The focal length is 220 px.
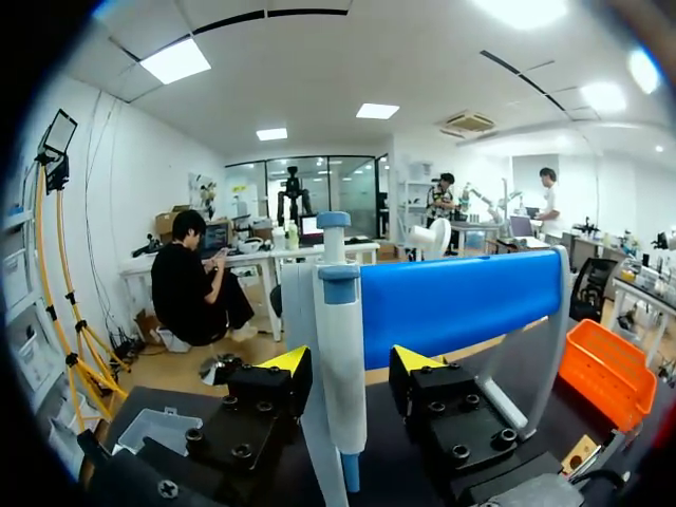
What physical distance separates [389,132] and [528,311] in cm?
495.7

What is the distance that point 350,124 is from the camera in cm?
369.2

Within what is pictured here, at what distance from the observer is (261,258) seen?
4.925 feet

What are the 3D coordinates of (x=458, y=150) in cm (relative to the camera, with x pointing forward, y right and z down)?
(429.4, 256.3, -266.1)

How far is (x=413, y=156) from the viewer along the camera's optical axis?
4.241 meters

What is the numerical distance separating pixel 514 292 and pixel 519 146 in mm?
5297

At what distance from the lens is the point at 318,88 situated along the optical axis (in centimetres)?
222.3

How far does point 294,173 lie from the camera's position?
2.803m

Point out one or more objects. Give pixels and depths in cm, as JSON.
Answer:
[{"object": "pipette", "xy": [340, 349], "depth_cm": 10.5}, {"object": "blue stand", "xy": [454, 300], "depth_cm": 14.7}]

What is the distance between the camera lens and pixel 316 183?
5.384m

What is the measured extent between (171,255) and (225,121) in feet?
10.109

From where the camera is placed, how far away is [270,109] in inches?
105.83

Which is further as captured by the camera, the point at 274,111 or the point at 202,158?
the point at 202,158

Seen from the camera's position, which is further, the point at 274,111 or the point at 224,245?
the point at 274,111

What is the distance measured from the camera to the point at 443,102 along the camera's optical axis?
96.54 inches

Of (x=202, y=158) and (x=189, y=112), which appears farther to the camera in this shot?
(x=202, y=158)

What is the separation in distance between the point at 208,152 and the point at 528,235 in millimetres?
5603

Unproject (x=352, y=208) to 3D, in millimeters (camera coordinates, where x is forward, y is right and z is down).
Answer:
(5685, 86, -1445)
